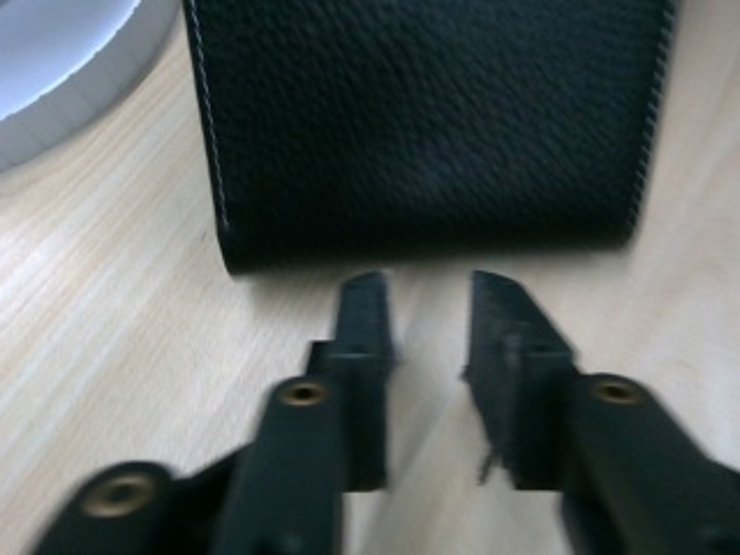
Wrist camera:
farther-by point (x=15, y=61) vs point (x=130, y=468): 8.8 centimeters
farther-by point (x=31, y=354) vs point (x=193, y=516): 6.7 centimeters
point (x=75, y=260) camera distance: 13.9 centimeters
range to point (x=12, y=364): 12.8 centimeters
est. distance point (x=193, y=516) to point (x=75, y=260): 10.2 centimeters
